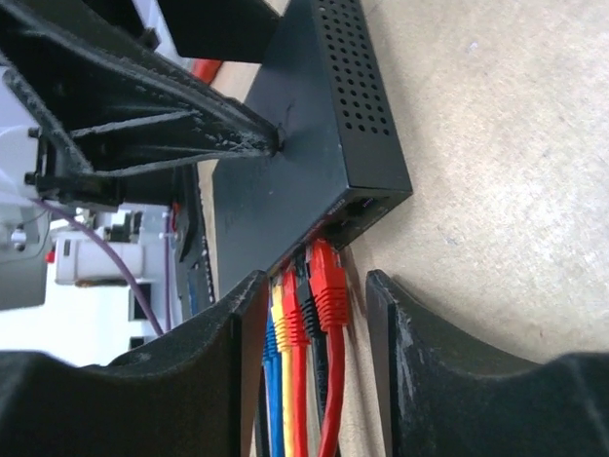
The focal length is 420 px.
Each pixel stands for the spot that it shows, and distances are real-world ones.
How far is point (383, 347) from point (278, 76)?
0.129 m

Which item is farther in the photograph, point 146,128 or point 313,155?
point 146,128

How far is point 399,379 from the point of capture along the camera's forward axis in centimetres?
8.5

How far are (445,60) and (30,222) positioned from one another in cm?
138.7

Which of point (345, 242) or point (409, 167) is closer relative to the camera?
point (409, 167)

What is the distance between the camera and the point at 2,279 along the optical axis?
1.235m

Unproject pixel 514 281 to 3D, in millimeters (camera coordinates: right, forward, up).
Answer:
(52, 102, -13)

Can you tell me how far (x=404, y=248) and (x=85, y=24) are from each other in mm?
130

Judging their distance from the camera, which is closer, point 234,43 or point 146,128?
point 146,128

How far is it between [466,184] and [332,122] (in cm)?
4.8

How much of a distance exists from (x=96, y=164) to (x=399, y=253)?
13.2 centimetres

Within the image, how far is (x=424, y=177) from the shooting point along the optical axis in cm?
13.4

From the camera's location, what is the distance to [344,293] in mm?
156

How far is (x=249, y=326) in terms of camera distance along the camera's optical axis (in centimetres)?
10.4

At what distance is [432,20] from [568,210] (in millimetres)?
78

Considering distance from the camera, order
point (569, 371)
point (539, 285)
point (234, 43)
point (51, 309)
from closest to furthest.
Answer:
1. point (569, 371)
2. point (539, 285)
3. point (234, 43)
4. point (51, 309)

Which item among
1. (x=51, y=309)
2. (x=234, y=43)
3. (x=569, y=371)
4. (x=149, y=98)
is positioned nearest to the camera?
(x=569, y=371)

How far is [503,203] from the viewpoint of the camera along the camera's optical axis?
10.6 centimetres

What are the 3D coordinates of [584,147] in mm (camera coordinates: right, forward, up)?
(60, 88, 17)

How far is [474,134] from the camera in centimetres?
11.6

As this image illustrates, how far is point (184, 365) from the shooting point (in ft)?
0.220

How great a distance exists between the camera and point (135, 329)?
83.5 centimetres

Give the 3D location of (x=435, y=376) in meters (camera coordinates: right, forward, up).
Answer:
(0.020, 0.063, -0.023)
